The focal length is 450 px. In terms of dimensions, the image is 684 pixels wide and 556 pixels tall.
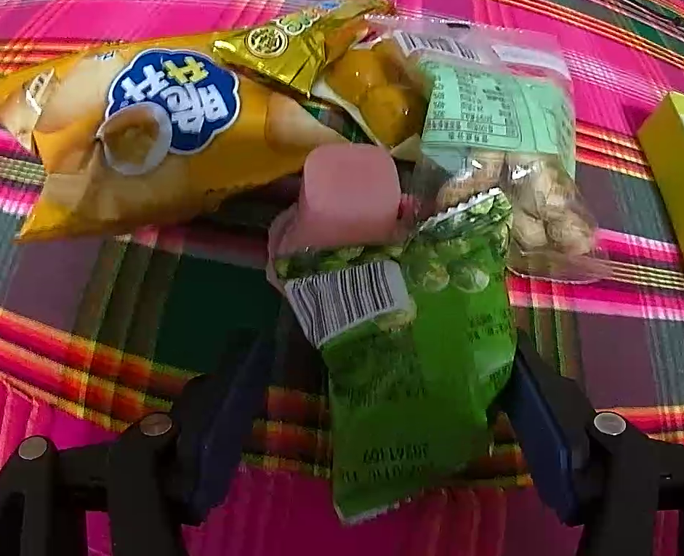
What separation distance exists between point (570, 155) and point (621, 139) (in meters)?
0.09

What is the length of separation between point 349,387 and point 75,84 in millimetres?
111

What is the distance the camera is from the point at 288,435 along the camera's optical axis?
119 millimetres

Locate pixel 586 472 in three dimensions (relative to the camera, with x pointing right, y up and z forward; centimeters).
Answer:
(4.3, -3.7, 6.8)

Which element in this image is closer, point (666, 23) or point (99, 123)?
point (99, 123)

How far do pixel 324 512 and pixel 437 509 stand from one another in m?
0.03

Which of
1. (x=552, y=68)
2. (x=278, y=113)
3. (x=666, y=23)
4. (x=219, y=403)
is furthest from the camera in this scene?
(x=666, y=23)

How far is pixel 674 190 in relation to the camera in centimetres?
16.3

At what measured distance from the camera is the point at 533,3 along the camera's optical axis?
9.83 inches

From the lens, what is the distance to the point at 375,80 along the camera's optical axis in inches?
6.24

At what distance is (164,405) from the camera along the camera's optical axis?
0.12 metres

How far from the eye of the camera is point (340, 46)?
0.15m

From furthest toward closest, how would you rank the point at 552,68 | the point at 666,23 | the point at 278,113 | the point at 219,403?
the point at 666,23 → the point at 552,68 → the point at 278,113 → the point at 219,403

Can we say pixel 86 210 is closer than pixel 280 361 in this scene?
Yes

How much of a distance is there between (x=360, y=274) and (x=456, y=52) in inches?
3.29

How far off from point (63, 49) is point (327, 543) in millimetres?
249

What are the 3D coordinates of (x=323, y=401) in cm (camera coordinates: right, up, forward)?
(-0.6, -3.5, 12.5)

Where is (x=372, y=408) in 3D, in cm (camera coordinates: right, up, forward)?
(0.7, -3.0, 9.9)

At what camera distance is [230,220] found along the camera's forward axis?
0.15 m

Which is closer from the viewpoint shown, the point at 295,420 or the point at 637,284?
the point at 295,420

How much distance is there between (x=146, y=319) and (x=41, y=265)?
0.05m

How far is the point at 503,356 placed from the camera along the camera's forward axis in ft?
0.32

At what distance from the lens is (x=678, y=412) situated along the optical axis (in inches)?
5.04
